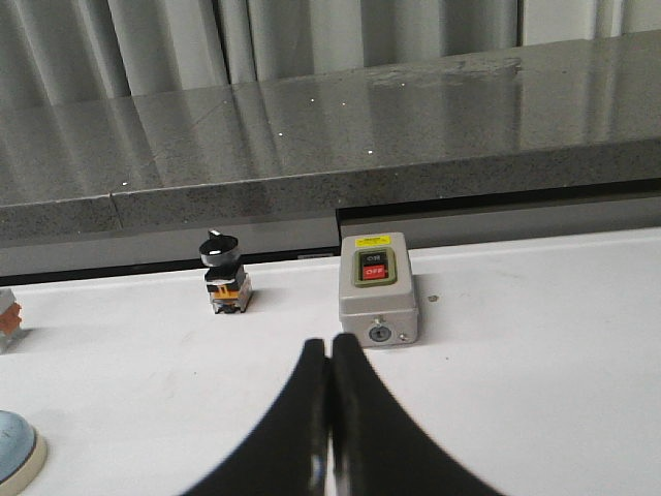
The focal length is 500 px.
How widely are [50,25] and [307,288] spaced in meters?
0.87

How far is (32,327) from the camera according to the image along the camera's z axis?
489mm

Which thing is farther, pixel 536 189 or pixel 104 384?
pixel 536 189

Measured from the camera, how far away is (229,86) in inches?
40.23

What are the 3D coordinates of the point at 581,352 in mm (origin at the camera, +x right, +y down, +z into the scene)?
(173, 81, 356)

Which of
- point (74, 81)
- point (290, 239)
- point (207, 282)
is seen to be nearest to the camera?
point (207, 282)

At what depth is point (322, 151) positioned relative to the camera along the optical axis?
54.6 centimetres

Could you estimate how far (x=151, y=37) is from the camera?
1007mm

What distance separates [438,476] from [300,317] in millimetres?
383

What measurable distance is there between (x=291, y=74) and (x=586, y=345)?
0.84 m

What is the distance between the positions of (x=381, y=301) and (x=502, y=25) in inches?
31.99

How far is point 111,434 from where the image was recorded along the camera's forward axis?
35.2 centimetres

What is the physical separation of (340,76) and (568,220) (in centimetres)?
58.8

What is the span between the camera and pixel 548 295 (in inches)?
16.56

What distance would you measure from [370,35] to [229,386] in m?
0.81

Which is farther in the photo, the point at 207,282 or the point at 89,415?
the point at 207,282

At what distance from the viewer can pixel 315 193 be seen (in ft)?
1.61

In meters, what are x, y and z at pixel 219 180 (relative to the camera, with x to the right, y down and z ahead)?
(-0.115, -0.057, 0.506)

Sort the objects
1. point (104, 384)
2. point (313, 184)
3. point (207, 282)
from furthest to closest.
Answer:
point (313, 184), point (207, 282), point (104, 384)

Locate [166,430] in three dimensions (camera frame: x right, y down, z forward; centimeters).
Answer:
(-11.5, 13.2, 34.9)

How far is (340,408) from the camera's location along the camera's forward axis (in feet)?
0.28

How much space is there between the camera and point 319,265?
20.46 inches

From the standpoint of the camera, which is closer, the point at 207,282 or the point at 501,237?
the point at 207,282
